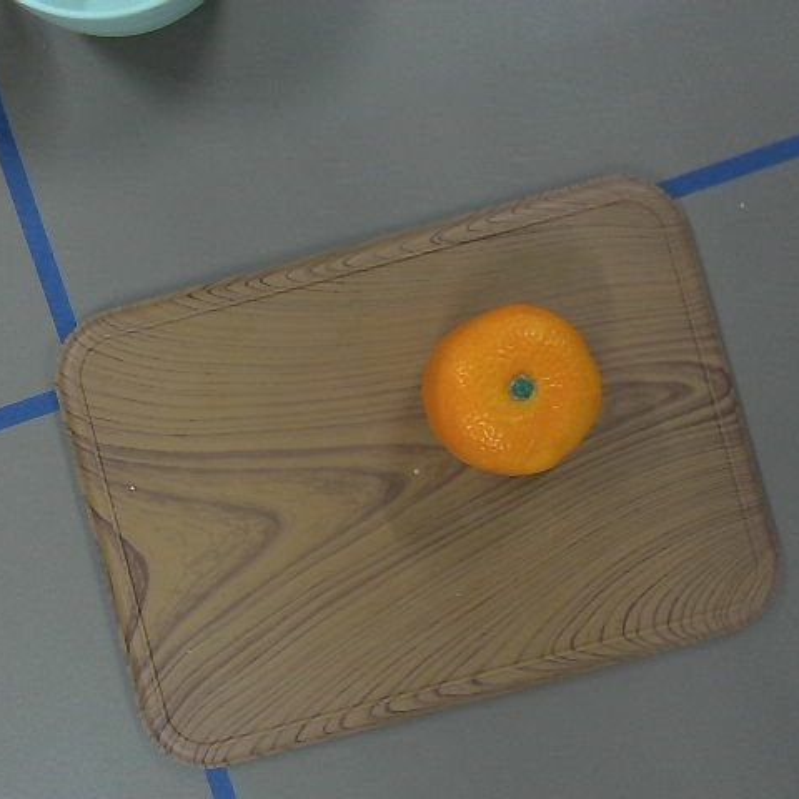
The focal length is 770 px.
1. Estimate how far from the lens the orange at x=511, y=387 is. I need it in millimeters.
299 millimeters.
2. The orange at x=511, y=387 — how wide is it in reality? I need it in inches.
2.7 inches.
